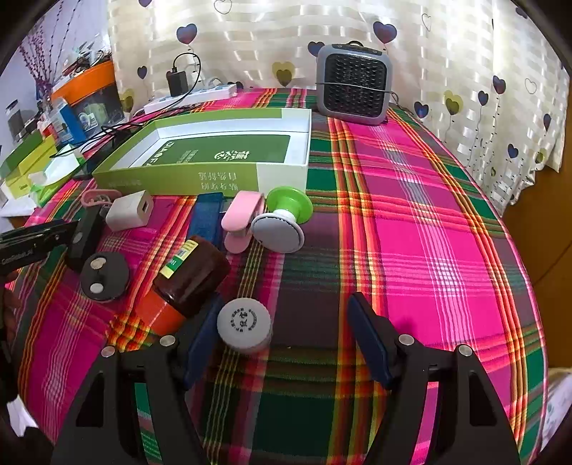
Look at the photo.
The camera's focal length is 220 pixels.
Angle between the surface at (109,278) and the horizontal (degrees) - 29°
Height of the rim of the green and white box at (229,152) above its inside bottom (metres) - 0.033 m
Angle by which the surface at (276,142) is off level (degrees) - 1°
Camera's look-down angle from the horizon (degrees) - 48°
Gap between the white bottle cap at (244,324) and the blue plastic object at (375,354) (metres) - 0.039 m
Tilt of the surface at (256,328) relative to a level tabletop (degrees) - 2°
